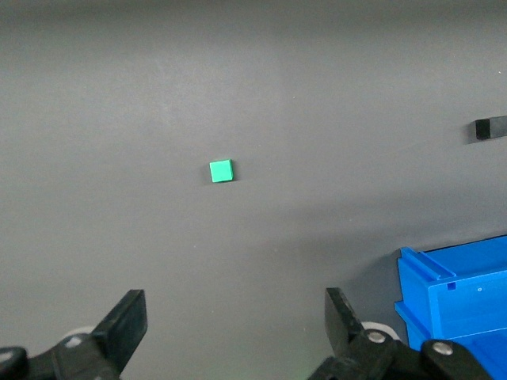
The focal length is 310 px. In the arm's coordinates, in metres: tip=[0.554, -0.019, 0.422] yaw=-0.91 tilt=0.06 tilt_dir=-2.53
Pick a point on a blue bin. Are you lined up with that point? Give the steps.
Blue bin: at (453, 285)
Spot straight below the gripper: (251, 193)
Error right in the picture ≈ 0.308 m
Error up in the picture ≈ -0.127 m
Picture right, in the arm's axes = (cos(yaw), sin(yaw)) = (cos(-0.91), sin(-0.91)) = (0.614, -0.790)
Picture up, in the arm's axes = (-sin(yaw), cos(yaw)) = (0.790, 0.614)
Move = error right * picture right + error up * picture up = 0.308 * (0.614, -0.790) + (-0.127) * (0.790, 0.614) = (0.089, -0.321) m
New position = tip + move = (0.554, -0.019) + (0.089, -0.321) = (0.643, -0.340) m
Length of the move = sqrt(0.089^2 + (-0.321)^2) = 0.333 m
Lined up (within 0.02 m)? 0.333 >= 0.02, so no
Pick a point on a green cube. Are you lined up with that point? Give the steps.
Green cube: at (220, 169)
Spot straight below the gripper: (251, 193)
Error right in the picture ≈ -0.053 m
Error up in the picture ≈ 0.050 m
Picture right, in the arm's axes = (cos(yaw), sin(yaw)) = (cos(-0.91), sin(-0.91)) = (0.614, -0.790)
Picture up, in the arm's axes = (-sin(yaw), cos(yaw)) = (0.790, 0.614)
Move = error right * picture right + error up * picture up = -0.053 * (0.614, -0.790) + 0.050 * (0.790, 0.614) = (0.007, 0.073) m
New position = tip + move = (0.554, -0.019) + (0.007, 0.073) = (0.561, 0.054) m
Length of the move = sqrt(0.007^2 + 0.073^2) = 0.073 m
Lined up (within 0.02 m)? 0.073 >= 0.02, so no
